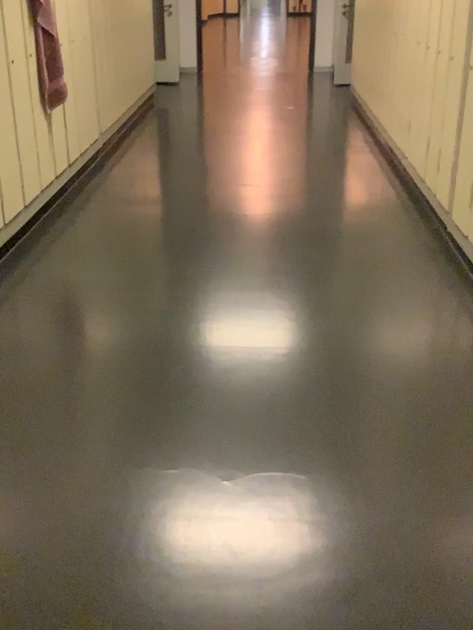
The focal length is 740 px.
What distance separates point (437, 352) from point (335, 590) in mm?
1308

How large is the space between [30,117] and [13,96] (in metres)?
0.31

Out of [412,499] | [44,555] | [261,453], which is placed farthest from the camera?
[261,453]

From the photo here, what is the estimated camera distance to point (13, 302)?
3337mm

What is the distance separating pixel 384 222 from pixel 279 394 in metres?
2.04

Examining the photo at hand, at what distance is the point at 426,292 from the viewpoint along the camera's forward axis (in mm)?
3414

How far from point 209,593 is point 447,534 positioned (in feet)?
2.16

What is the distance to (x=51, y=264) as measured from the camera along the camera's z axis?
3768 mm

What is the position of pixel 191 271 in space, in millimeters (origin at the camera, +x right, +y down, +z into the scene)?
(-223, -218, 3691)

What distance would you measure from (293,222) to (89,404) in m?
2.15

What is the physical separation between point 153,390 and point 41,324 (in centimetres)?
76

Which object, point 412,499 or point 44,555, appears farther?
point 412,499

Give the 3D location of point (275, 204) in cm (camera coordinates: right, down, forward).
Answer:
(25, -70, 467)

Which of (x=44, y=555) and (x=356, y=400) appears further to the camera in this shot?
(x=356, y=400)

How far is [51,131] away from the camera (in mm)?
4520

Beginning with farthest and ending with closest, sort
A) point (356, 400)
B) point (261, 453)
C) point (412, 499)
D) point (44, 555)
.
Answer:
1. point (356, 400)
2. point (261, 453)
3. point (412, 499)
4. point (44, 555)

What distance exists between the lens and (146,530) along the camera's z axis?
6.63ft

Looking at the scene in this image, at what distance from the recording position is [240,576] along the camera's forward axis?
1878 millimetres

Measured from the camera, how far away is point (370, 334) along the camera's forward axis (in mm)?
3051

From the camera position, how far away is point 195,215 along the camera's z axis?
450 cm

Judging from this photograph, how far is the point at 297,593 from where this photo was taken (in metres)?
1.83

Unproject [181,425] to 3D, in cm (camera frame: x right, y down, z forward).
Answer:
(-18, 36, 247)
